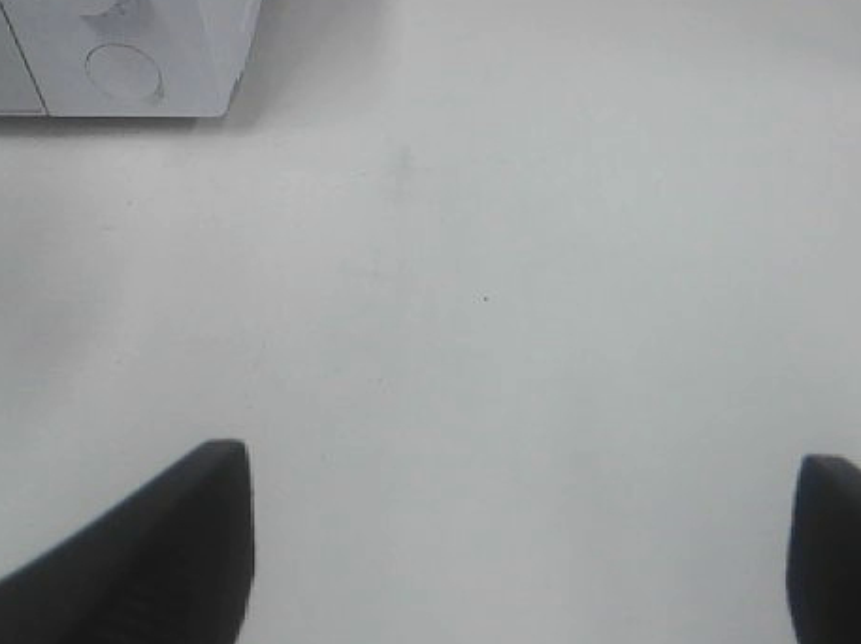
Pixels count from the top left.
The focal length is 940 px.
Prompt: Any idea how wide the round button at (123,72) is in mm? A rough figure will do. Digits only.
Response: 35

